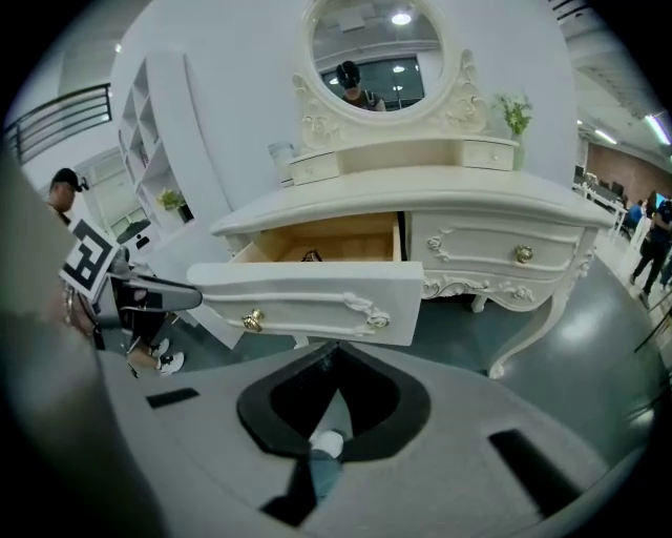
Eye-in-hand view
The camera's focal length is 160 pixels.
Could you estimate how far pixel (x=258, y=174) is from the camera? Tell me briefly. Answer: Pixel (x=258, y=174) has a depth from the camera of 0.690 metres.
From the camera, how far is the knobs located at (x=252, y=322)? Use a full sentence. Answer: The knobs located at (x=252, y=322) lie at roughly 0.204 metres from the camera.
In this image, is pixel (x=301, y=140) over 0.3 metres away from the camera? Answer: yep
What distance separates pixel (x=352, y=304) from the camera? Tell me briefly. Answer: The distance between the lens and pixel (x=352, y=304) is 0.157 metres.
please estimate depth for pixel (x=236, y=133)
Tell me briefly. Answer: The distance from the camera to pixel (x=236, y=133) is 0.567 metres.
Estimate the distance between the camera and pixel (x=463, y=247). Tell me briefly. Answer: From the lens, pixel (x=463, y=247) is about 0.227 metres away.
Is distance camera to pixel (x=350, y=298) smaller than 0.36 metres? Answer: yep
